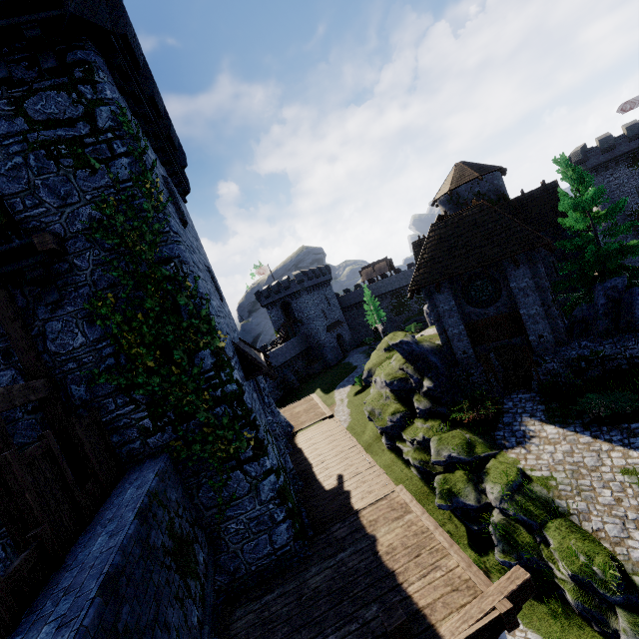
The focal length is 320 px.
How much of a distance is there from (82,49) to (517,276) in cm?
1843

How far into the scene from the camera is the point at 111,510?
554cm

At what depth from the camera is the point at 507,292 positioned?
1697cm

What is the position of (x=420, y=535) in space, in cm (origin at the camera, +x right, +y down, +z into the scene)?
(236, 504, 745)

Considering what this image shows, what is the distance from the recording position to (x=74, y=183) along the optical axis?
742 cm

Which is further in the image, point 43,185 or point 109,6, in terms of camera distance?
point 109,6

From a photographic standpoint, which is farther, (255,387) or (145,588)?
(255,387)

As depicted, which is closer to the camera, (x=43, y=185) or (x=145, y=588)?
(x=145, y=588)

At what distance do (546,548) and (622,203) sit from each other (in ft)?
52.3

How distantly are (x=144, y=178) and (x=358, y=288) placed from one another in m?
63.5

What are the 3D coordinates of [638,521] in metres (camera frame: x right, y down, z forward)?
(9.98, 6.32, 9.99)

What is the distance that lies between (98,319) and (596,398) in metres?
18.2

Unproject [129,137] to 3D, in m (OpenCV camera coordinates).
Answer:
(-4.63, -4.43, 7.77)

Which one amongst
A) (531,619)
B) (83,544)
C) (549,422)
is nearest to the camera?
(83,544)

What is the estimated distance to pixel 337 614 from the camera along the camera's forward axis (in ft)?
21.0

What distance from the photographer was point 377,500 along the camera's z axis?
9.14m

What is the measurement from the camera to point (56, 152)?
289 inches

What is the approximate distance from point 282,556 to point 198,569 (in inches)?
104

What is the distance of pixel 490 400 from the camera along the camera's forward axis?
54.7 ft

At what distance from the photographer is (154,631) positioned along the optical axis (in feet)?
13.6

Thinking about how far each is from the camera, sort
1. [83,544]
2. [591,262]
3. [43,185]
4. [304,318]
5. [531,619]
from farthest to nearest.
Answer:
[304,318] > [591,262] > [531,619] > [43,185] > [83,544]

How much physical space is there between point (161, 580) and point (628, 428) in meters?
16.4

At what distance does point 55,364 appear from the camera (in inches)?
287
